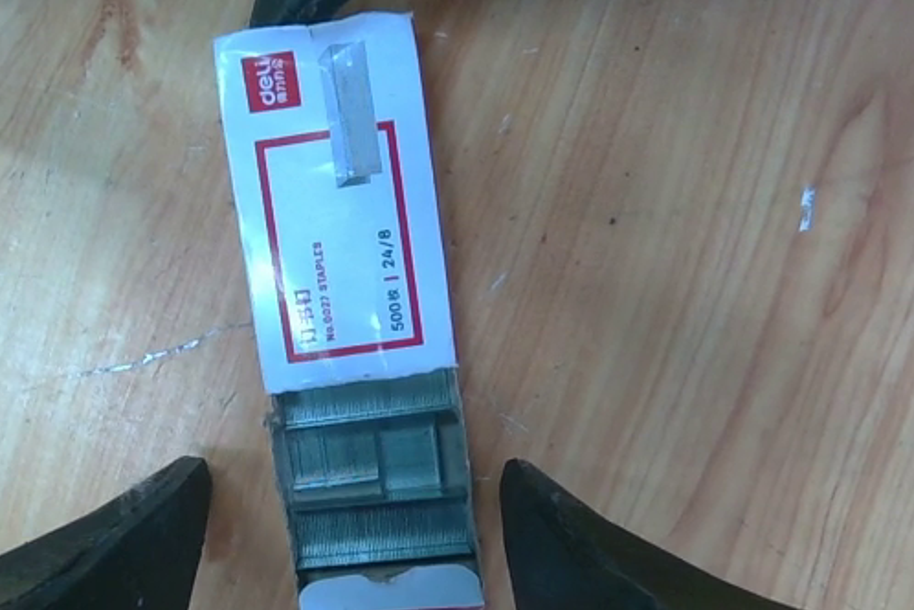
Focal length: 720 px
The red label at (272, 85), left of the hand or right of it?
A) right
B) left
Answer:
B
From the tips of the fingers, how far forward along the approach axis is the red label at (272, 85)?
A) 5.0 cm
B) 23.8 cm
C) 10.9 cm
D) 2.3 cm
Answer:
A
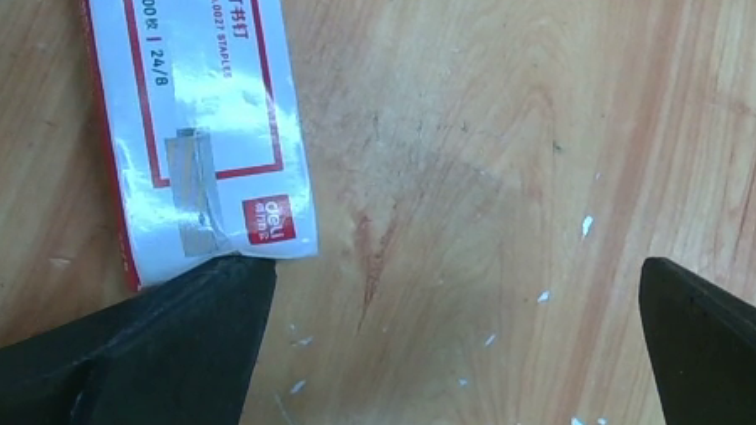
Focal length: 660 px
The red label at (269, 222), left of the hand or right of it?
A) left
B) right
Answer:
A
